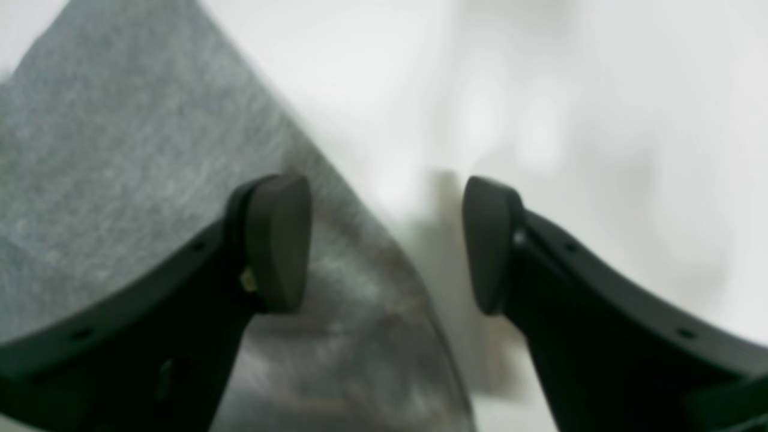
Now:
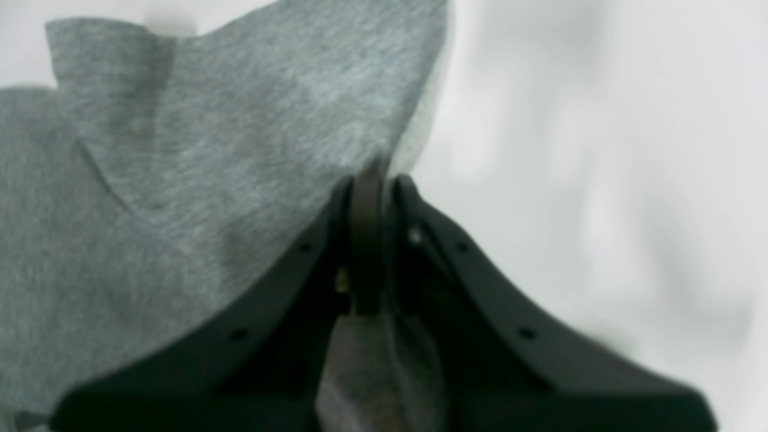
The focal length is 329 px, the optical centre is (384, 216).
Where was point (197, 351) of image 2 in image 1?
on the gripper
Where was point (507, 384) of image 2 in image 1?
on the gripper
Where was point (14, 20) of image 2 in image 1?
out of view
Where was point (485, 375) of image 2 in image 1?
on the gripper
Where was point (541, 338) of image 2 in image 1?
on the gripper
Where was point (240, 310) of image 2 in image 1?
on the gripper
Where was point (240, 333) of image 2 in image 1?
on the gripper
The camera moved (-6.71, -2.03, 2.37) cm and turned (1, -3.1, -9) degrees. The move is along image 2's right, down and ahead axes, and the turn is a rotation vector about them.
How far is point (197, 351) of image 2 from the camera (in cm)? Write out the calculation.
Match in image 1: it moves with the camera, so can't triangulate
Estimated depth: about 5.3 cm
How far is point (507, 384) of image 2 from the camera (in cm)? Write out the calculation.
Match in image 1: it moves with the camera, so can't triangulate
Estimated depth: about 5.7 cm
